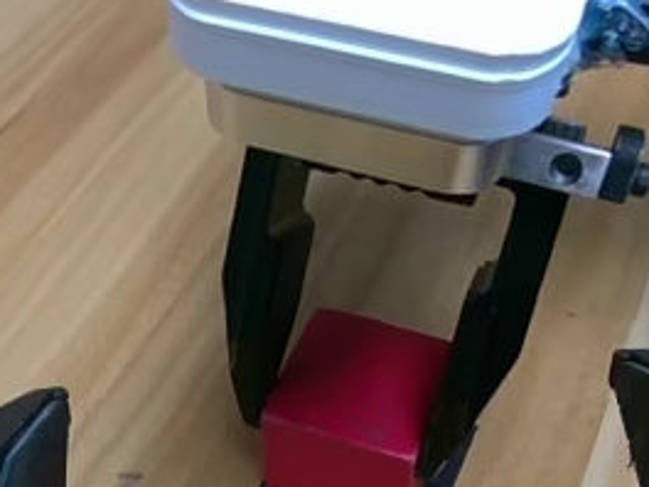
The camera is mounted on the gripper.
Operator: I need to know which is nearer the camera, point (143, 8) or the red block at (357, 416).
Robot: red block at (357, 416)
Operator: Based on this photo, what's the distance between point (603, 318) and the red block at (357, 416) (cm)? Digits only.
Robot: 11.3
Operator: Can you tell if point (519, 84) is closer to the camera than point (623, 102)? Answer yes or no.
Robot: yes
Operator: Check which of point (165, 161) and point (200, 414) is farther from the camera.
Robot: point (165, 161)
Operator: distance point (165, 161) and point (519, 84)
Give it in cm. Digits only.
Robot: 25.3
